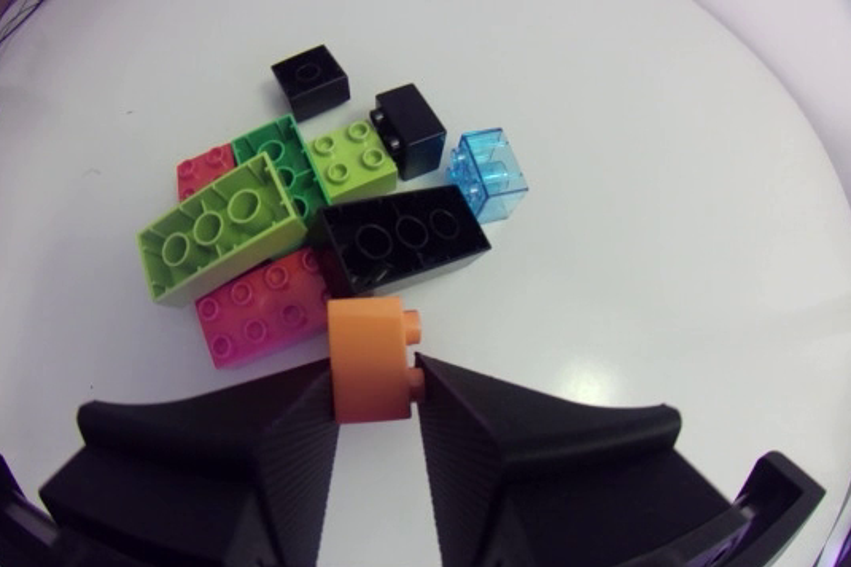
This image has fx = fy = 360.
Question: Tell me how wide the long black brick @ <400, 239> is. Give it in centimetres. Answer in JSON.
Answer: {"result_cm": 3.2}

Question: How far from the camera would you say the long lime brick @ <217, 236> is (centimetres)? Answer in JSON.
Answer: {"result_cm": 11.9}

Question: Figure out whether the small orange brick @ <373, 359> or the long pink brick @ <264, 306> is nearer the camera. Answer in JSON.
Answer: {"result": "small orange brick"}

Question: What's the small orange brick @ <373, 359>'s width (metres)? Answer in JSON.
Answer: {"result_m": 0.023}

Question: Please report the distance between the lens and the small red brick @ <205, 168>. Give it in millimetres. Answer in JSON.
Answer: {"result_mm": 153}

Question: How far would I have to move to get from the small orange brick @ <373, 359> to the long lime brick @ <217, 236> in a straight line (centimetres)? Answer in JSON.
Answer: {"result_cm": 6.9}

